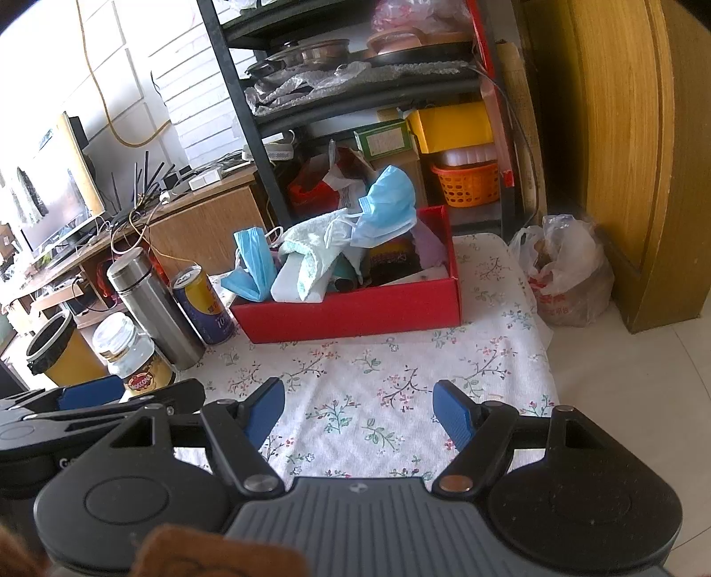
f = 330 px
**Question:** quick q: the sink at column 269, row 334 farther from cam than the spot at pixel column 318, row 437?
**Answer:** I don't see the sink anywhere in the frame.

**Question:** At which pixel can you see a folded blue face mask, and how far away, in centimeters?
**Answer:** column 253, row 262, 39 centimetres

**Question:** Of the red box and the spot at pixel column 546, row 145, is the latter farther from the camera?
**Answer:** yes

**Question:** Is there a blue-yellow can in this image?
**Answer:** yes

